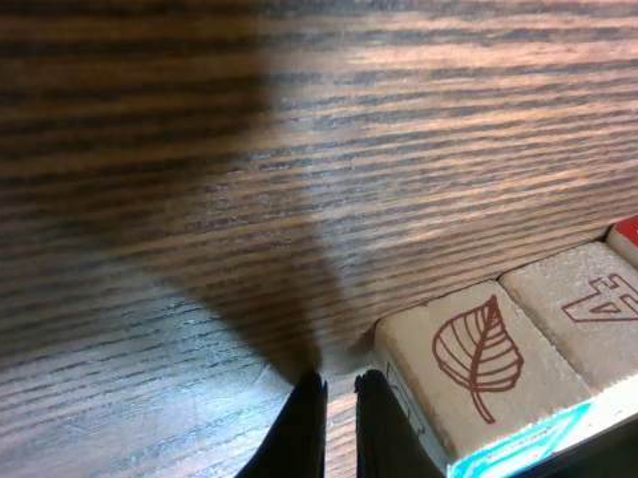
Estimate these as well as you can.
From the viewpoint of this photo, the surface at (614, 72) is 7 cm away.
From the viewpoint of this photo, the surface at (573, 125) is 7 cm away.
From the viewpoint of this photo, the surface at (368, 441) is 7 cm away.
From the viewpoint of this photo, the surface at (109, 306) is 6 cm away.
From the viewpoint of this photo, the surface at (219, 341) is 8 cm away.
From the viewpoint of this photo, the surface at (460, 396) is 8 cm away.
